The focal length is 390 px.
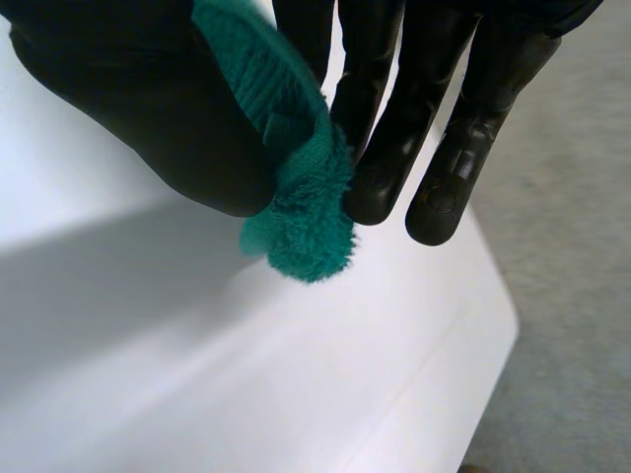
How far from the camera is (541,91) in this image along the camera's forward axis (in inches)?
23.27

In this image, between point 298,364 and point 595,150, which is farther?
point 595,150

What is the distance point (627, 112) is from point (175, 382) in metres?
0.659

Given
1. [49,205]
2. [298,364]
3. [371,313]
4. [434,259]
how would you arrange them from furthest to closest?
1. [434,259]
2. [371,313]
3. [298,364]
4. [49,205]

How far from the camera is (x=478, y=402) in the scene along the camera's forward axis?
0.528 metres

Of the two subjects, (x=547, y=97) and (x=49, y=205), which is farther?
(x=547, y=97)

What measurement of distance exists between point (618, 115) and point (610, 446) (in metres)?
0.577

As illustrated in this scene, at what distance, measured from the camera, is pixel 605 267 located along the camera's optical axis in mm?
611

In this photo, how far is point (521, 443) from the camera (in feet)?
2.625

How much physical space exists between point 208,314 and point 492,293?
0.544 m

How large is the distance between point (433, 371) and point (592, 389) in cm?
42.3

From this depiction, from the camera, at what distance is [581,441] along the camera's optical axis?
0.720 metres

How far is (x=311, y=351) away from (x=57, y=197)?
0.751ft

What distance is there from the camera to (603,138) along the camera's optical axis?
0.563 metres

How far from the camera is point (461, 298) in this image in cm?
57.8

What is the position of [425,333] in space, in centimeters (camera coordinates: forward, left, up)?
(47.9, -14.0, -12.4)

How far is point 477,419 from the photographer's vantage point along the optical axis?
0.514 m

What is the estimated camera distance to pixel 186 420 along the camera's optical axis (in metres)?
0.255

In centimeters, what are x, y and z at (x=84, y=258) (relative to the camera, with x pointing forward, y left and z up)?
(24.4, 14.4, -1.6)

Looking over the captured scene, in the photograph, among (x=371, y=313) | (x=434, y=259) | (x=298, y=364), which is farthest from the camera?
(x=434, y=259)

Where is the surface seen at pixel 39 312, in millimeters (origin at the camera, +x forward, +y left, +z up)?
(219, 155, -45)

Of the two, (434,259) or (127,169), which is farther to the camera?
(434,259)

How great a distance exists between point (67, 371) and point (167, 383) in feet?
0.196
